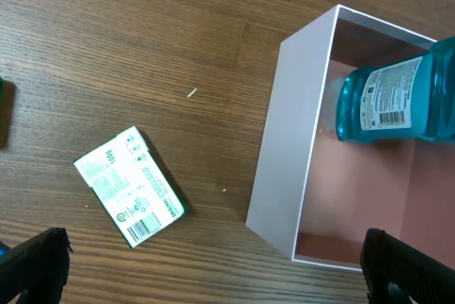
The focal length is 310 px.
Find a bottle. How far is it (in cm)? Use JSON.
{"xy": [426, 97], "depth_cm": 22.3}
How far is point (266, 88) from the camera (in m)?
0.310
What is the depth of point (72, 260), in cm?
26.1
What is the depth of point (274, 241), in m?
0.237
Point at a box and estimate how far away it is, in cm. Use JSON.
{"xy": [415, 189], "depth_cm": 33.9}
